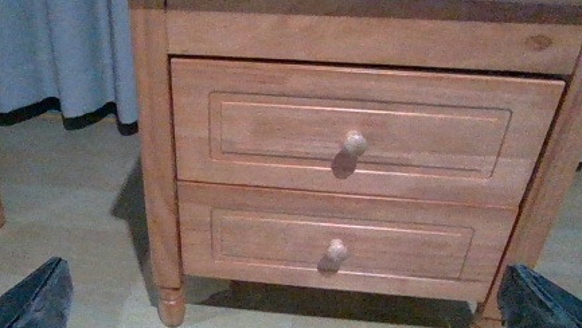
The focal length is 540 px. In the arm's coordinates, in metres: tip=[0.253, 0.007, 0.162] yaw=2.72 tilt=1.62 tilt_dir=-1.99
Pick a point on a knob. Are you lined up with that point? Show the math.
Knob: at (356, 144)
Where the gripper would land if it went straight down: below the picture
Error right in the picture ≈ 0.113 m
Error up in the picture ≈ 0.389 m
Picture right, in the arm's axes = (cos(yaw), sin(yaw)) = (cos(2.72), sin(2.72)) = (-0.912, 0.409)
Picture up, in the arm's axes = (-sin(yaw), cos(yaw)) = (-0.409, -0.912)
Move = error right × picture right + error up × picture up = 0.113 × (-0.912, 0.409) + 0.389 × (-0.409, -0.912) = (-0.262, -0.309) m
New position = tip + move = (0.253, 0.007) + (-0.262, -0.309) = (-0.009, -0.302) m
Distance to move = √((-0.262)² + (-0.309)²) = 0.405 m
Lined up (within 0.02 m)? 0.405 ≥ 0.02, so no
